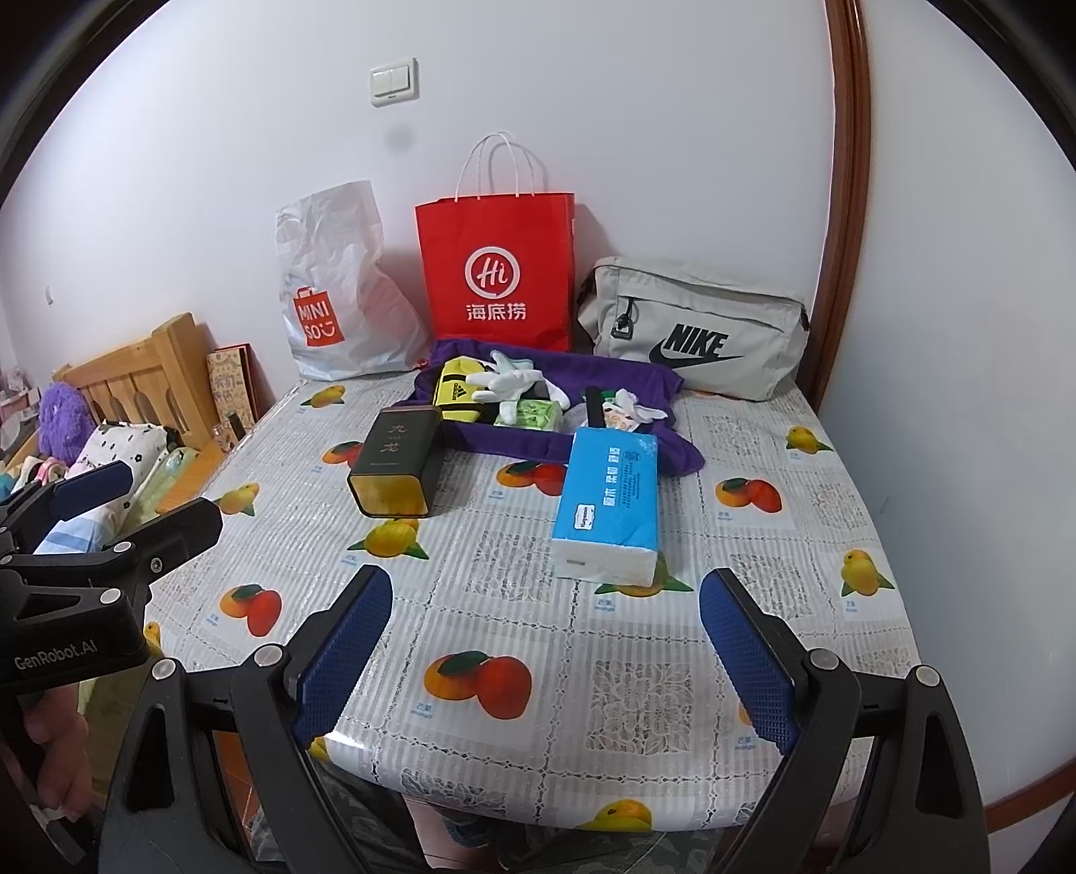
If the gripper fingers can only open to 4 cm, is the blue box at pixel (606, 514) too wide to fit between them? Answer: Yes.
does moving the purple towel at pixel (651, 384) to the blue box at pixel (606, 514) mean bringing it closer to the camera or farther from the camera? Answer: Closer.
